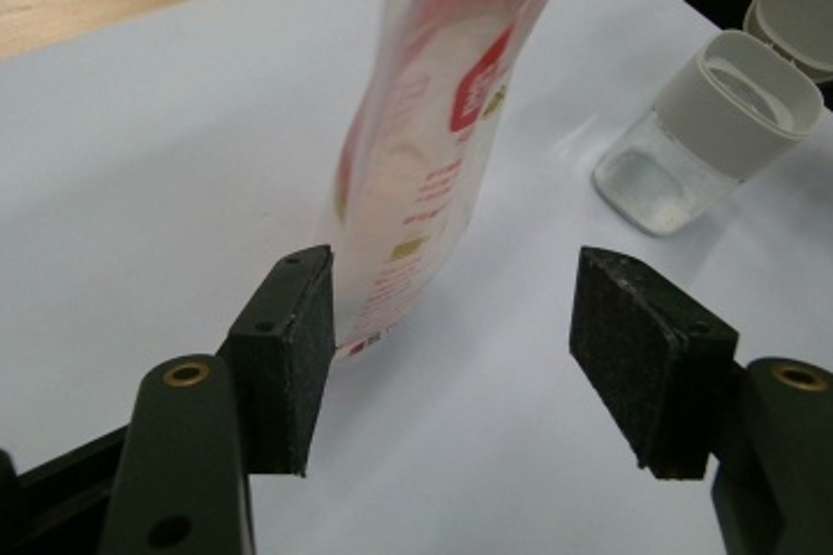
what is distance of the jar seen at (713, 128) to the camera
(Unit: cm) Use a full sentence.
The jar seen at (713, 128) is at a depth of 27.1 centimetres.

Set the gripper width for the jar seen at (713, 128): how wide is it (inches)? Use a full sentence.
To fit around the jar seen at (713, 128), the fingers should spread 2.7 inches.

